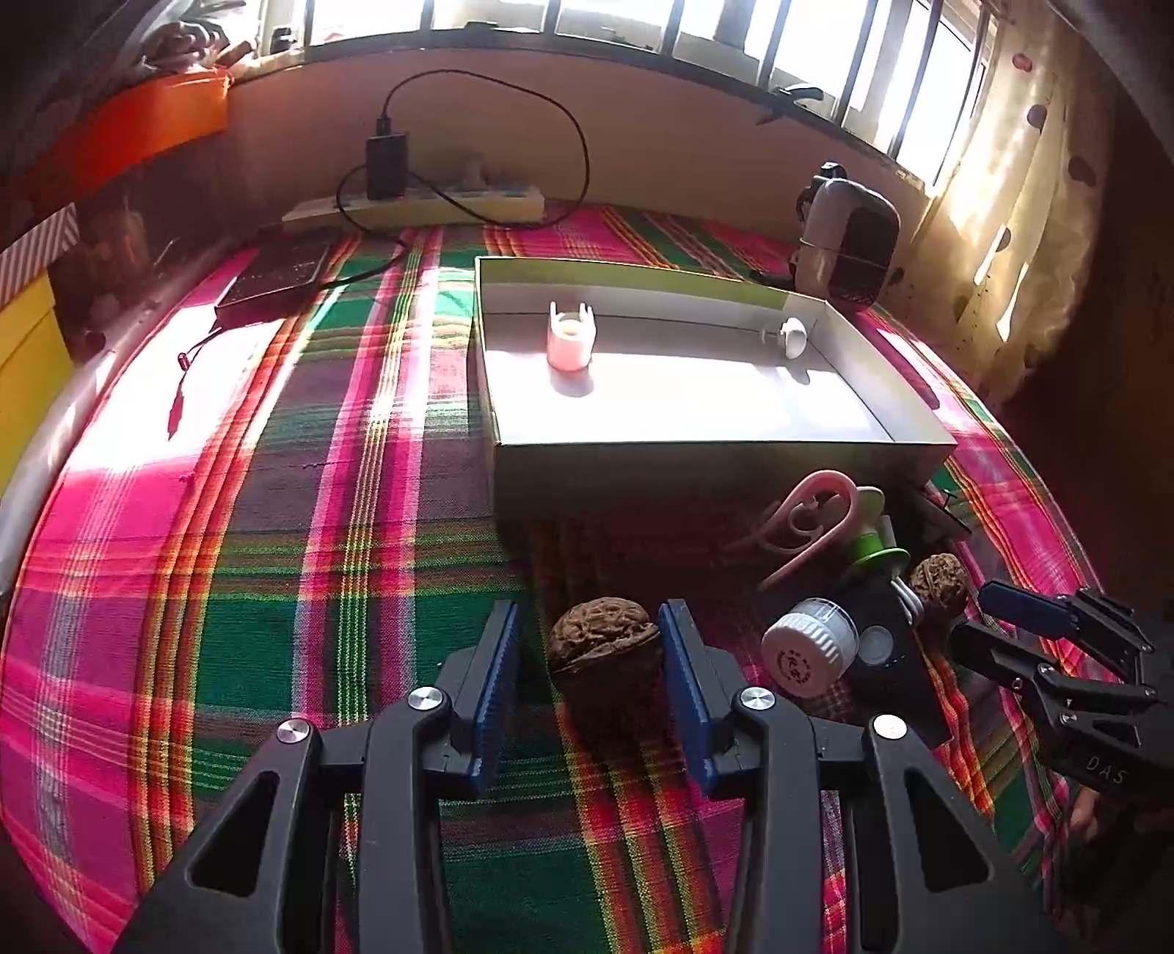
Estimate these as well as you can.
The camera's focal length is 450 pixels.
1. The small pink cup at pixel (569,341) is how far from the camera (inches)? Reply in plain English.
The camera is separated from the small pink cup at pixel (569,341) by 7.8 inches.
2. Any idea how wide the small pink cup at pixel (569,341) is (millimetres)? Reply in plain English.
Side to side, the width of the small pink cup at pixel (569,341) is about 22 millimetres.
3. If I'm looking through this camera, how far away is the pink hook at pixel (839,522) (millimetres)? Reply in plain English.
The camera is separated from the pink hook at pixel (839,522) by 140 millimetres.
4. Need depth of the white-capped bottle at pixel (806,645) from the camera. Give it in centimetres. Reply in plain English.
Looking through the camera, the white-capped bottle at pixel (806,645) is about 11.3 centimetres away.
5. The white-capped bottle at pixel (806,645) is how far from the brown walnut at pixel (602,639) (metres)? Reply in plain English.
A string stretched from the brown walnut at pixel (602,639) to the white-capped bottle at pixel (806,645) would measure 0.059 metres.
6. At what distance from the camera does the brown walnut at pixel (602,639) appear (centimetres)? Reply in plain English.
From the lens, the brown walnut at pixel (602,639) is about 10.9 centimetres away.
